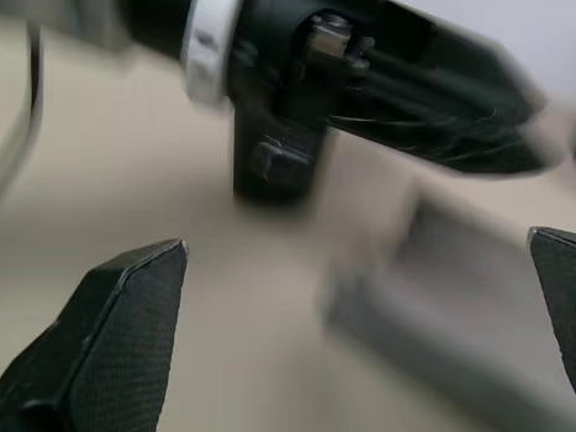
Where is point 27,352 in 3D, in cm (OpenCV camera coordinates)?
(-3.3, 1.7, 6.3)

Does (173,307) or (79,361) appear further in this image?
(173,307)

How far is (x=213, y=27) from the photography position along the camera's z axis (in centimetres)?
15.2

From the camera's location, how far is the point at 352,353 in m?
0.22

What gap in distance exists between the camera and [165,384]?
88 mm

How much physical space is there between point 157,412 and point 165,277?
0.02 meters

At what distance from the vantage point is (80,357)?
0.201 ft

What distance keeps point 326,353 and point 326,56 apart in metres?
0.13

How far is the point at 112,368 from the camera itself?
0.221 feet

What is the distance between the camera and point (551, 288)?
3.57 inches

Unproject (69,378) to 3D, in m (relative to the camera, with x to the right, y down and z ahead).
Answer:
(-0.026, 0.019, 0.059)

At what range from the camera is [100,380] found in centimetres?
6.4

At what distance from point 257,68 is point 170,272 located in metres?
0.08

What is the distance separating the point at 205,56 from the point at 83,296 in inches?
4.14

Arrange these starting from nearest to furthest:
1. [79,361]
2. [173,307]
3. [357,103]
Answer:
[79,361]
[173,307]
[357,103]

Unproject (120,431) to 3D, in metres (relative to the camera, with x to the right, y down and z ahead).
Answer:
(-0.023, 0.030, 0.069)

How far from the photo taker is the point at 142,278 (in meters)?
0.08

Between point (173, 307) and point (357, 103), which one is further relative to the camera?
point (357, 103)

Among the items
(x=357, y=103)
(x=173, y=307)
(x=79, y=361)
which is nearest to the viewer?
(x=79, y=361)

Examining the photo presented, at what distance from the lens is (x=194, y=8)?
0.499 ft

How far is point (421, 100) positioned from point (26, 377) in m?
0.13
